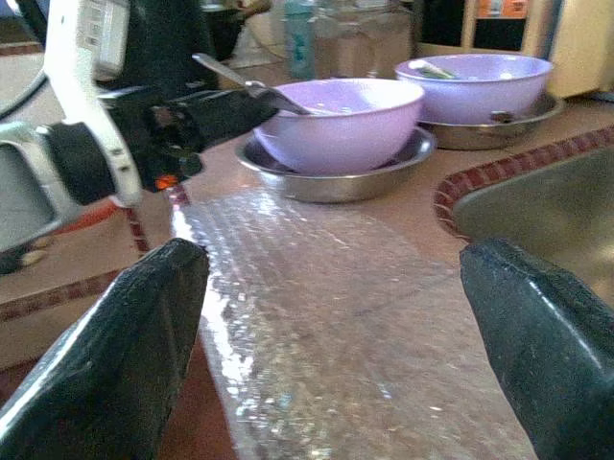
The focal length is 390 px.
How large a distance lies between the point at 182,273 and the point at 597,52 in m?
0.50

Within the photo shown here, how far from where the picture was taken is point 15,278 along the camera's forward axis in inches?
17.65

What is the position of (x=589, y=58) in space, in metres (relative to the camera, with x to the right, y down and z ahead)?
(0.296, -0.174, 0.404)

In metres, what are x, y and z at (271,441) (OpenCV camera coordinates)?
(-0.014, 0.082, 0.145)

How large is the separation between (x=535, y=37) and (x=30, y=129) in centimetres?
45.7

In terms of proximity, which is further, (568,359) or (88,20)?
(88,20)

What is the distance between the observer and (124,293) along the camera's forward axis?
0.217ft

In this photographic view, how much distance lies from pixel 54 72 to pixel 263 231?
148 mm

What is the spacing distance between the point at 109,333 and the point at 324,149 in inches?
9.14

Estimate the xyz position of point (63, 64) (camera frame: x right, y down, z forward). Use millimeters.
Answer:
(-123, -80, 193)

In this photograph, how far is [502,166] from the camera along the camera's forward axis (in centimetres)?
33.6

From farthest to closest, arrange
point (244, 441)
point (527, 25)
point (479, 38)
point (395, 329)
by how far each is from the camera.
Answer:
point (479, 38)
point (527, 25)
point (395, 329)
point (244, 441)

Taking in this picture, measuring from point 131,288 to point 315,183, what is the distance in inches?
8.26

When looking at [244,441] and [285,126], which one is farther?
[285,126]

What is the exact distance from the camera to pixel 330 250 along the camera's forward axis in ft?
0.79

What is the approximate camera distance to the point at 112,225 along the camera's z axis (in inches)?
20.91

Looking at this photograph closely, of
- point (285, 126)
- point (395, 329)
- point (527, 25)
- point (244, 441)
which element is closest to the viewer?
point (244, 441)

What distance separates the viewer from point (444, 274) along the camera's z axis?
0.21m

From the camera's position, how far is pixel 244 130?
258 millimetres

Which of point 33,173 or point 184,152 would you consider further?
point 184,152

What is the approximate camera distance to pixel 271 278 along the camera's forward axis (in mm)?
223

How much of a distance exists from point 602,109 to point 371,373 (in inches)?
17.62

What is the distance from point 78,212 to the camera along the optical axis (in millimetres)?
206
